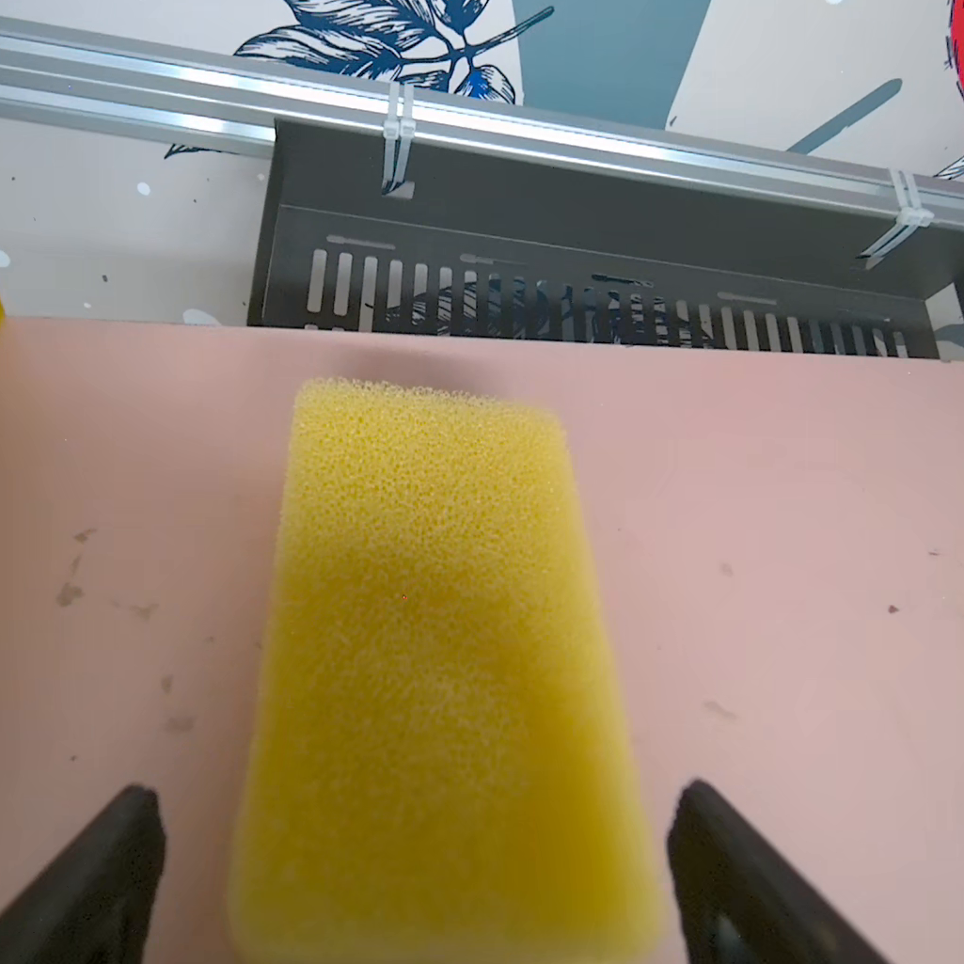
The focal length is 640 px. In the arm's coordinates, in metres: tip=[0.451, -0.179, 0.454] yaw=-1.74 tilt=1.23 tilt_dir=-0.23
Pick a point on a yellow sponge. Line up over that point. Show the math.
Yellow sponge: pixel (431, 660)
Where the gripper would land: (396, 833)
Gap right in the image ≈ 0.006 m
Gap up in the image ≈ 0.027 m
Image right, in the arm's axes = (cos(yaw), sin(yaw)) = (cos(-1.74), sin(-1.74)) = (-0.168, -0.986)
Image up, in the arm's axes = (-sin(yaw), cos(yaw)) = (0.986, -0.168)
Move = gap right × image right + gap up × image up = 0.006 × (-0.168, -0.986) + 0.027 × (0.986, -0.168) = (0.026, -0.010) m
New position = tip + move = (0.451, -0.179) + (0.026, -0.010) = (0.477, -0.189) m
Length of the move = √(0.026² + (-0.010)²) = 0.028 m
Already lined up (within 0.02 m)? 0.028 ≥ 0.02, so no
